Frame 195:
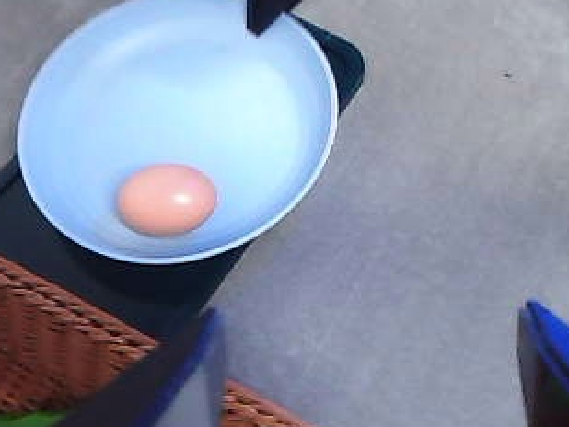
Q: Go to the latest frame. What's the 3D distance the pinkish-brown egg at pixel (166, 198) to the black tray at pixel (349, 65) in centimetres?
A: Straight line: 17.1 cm.
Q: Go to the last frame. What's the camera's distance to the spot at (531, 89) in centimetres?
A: Depth: 58.2 cm.
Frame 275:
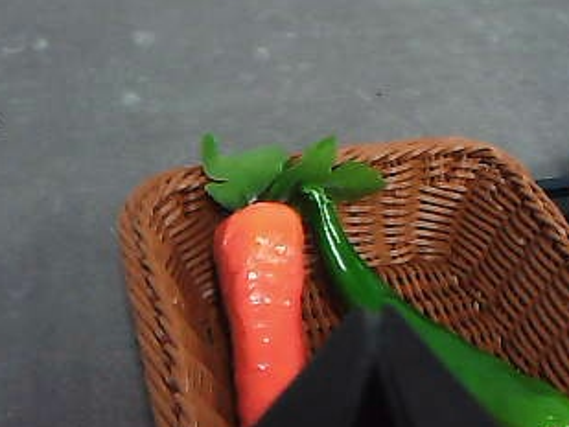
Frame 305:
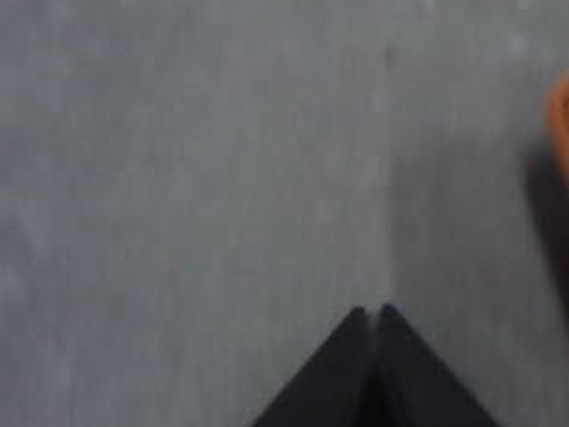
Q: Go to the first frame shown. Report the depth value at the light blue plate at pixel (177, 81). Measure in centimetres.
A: 59.9 cm.
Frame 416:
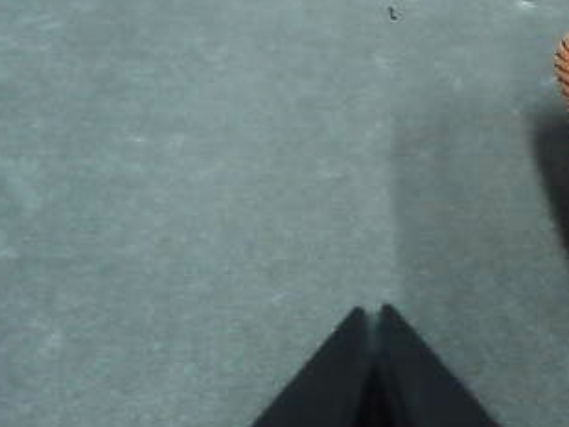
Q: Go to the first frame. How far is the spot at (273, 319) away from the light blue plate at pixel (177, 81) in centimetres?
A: Best guess: 18.8 cm.
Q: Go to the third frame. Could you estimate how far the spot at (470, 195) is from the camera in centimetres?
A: About 36.9 cm from the camera.
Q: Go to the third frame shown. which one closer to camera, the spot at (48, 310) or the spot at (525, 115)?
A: The nearer one is the spot at (48, 310).
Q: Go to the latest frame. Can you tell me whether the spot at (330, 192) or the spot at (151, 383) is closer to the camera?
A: The nearer one is the spot at (151, 383).
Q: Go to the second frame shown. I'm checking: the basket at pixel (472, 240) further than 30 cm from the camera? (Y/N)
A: Y.
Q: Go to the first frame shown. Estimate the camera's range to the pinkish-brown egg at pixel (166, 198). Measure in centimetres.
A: Around 51.7 cm.
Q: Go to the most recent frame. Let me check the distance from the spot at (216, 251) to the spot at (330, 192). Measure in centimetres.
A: Looks like 5.4 cm.
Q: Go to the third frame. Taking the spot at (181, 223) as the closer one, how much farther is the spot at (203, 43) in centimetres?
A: by 13.0 cm
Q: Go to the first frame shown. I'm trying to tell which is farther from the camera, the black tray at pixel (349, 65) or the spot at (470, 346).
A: The black tray at pixel (349, 65) is more distant.
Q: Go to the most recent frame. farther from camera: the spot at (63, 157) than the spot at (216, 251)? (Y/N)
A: Y.
